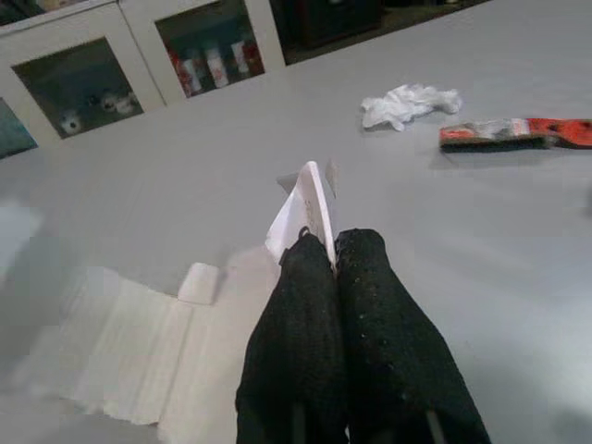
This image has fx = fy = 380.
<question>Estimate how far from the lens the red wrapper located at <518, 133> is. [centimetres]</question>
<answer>~29.9 cm</answer>
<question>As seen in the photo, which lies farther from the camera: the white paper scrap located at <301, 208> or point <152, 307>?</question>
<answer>point <152, 307></answer>
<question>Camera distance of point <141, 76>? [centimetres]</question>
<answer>~101.1 cm</answer>
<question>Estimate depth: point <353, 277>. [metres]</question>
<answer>~0.074 m</answer>
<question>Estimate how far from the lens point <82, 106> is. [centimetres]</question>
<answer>~111.3 cm</answer>
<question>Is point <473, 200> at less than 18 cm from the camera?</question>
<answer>no</answer>
